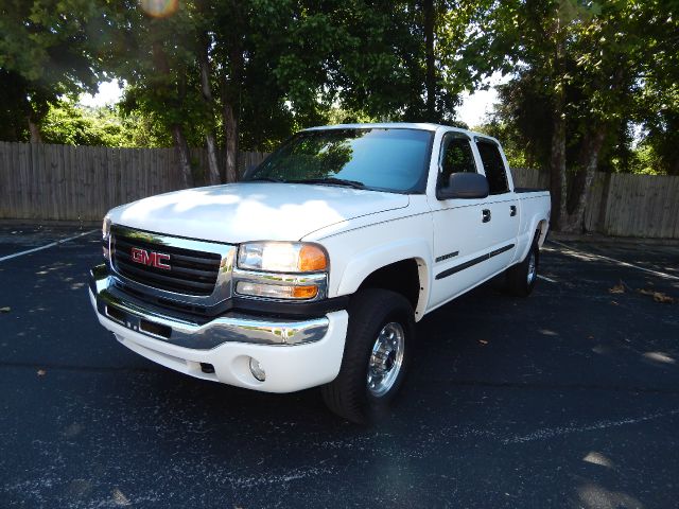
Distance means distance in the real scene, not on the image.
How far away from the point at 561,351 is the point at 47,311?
526 centimetres

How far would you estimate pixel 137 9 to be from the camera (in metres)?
10.3

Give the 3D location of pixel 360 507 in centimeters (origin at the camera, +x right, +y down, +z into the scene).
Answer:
(10, 125, 239)

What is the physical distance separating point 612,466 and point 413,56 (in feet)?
40.2

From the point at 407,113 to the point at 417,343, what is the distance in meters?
10.4

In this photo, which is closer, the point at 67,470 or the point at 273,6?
the point at 67,470

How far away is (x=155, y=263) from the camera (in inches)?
110

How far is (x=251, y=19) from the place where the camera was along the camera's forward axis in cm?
1087

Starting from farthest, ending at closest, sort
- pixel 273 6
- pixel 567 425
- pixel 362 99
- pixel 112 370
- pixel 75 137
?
pixel 75 137 > pixel 362 99 > pixel 273 6 > pixel 112 370 > pixel 567 425

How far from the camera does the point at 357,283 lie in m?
2.69

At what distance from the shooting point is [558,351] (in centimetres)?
455

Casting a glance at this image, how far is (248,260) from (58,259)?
6903 millimetres

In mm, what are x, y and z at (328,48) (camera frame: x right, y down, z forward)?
(-247, -4579, 10758)

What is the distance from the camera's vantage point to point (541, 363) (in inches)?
167

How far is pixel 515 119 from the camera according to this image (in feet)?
55.1

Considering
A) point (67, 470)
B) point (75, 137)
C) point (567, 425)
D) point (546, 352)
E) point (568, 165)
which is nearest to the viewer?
point (67, 470)

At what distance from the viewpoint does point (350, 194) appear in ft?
10.7

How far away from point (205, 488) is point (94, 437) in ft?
2.87

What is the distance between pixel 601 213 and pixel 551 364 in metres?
12.2

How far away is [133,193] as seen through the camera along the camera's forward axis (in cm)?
1343

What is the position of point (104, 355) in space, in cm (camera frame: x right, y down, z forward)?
(-196, 85, 405)

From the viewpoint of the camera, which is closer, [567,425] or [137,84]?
[567,425]
